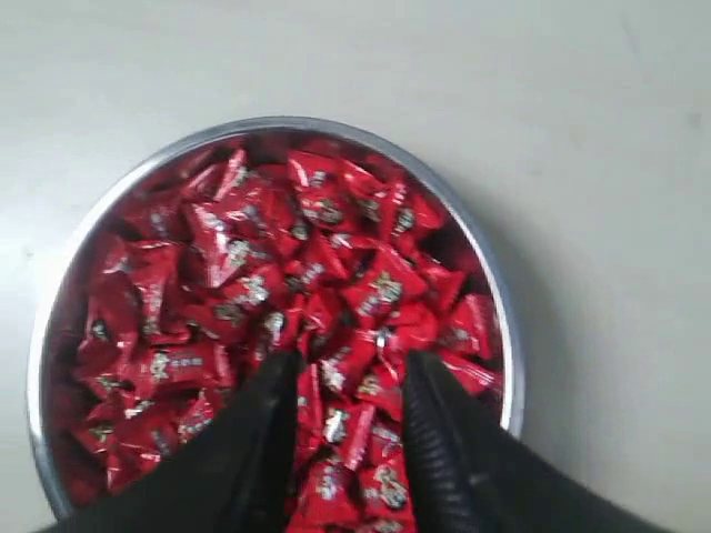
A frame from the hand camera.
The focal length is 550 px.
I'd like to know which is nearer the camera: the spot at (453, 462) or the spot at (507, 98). the spot at (453, 462)
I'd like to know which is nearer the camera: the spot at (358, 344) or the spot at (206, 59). the spot at (358, 344)
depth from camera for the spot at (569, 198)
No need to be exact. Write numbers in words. twenty-eight centimetres
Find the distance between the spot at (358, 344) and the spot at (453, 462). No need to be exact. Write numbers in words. nineteen centimetres
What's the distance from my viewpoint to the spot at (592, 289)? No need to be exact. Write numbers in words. twenty-six centimetres
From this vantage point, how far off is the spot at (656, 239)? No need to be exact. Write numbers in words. twenty-seven centimetres
